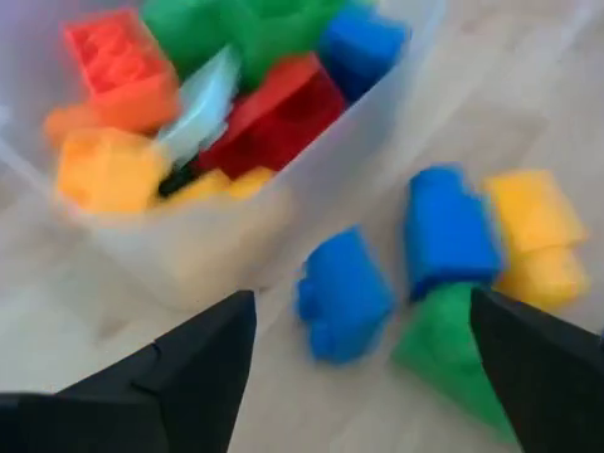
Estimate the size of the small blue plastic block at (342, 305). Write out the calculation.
Actual size ≈ 4.5 cm
Endpoints: (314, 249), (366, 352)
Apparent size = √((366 - 314)² + (352 - 249)²) = 115 px
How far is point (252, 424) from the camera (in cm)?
15.8
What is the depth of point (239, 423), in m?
0.158
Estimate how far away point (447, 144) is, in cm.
25.1
